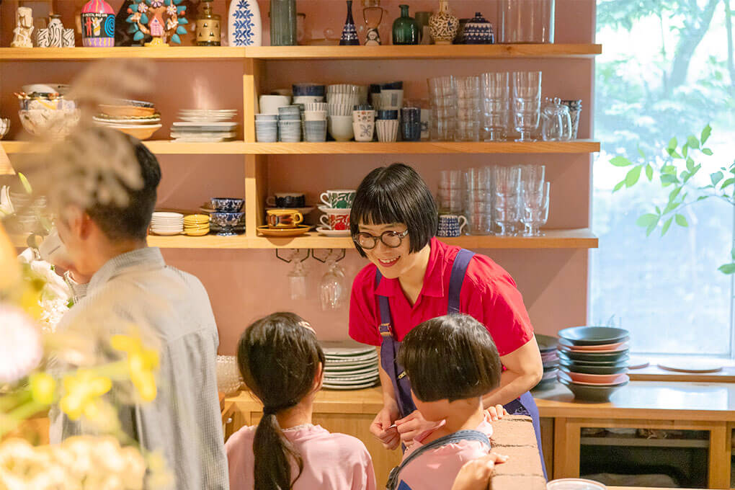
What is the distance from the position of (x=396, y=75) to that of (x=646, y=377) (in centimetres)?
155

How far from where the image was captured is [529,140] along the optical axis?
2693 millimetres

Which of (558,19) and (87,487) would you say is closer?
(87,487)

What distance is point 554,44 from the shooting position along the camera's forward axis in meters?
2.67

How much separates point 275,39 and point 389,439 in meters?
1.59

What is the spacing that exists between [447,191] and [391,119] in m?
0.33

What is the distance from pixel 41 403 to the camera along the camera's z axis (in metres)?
0.35

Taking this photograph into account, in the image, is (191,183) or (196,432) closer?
(196,432)

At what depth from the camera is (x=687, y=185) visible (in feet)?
10.2

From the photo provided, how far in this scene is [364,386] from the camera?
278 cm

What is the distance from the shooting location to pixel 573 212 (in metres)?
2.98

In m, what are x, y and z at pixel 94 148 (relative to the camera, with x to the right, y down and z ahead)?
(-0.12, -0.04, 0.33)

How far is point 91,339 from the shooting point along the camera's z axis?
0.35m

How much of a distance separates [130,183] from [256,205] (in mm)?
2406

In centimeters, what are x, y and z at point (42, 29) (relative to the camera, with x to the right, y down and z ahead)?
(-118, -78, 272)

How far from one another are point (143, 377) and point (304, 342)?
1.03 meters

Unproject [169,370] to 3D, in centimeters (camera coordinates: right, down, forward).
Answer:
(-11, 7, 41)

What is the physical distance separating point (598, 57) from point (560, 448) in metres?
1.56

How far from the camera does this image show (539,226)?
2752 millimetres

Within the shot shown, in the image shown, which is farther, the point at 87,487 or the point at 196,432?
the point at 196,432

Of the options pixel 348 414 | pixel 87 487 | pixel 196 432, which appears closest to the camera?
pixel 87 487

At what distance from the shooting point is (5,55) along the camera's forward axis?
104 inches

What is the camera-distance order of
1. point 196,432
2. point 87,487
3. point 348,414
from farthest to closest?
point 348,414 > point 196,432 > point 87,487
